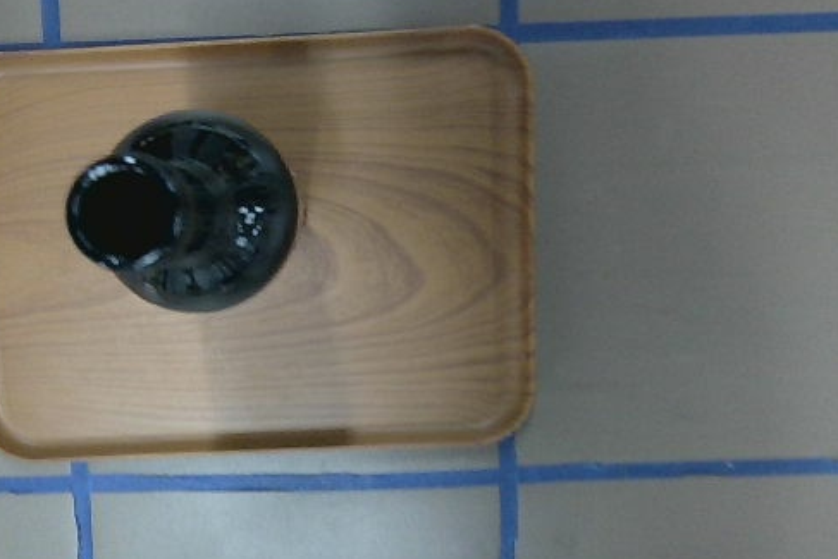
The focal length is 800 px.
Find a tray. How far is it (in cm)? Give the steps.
Location: (389, 334)
Opposite edges: (235, 41), (256, 445)
Size in pixels = sqrt((256 - 235)**2 + (445 - 41)**2) = 405 px
True size ~ 21.9 cm
Distance from the camera = focal length * true size / size in pixels = 800 * 21.9 / 405 = 43.3 cm
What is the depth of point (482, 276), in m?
0.431
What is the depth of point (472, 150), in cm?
42.2
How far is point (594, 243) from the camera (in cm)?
43.0
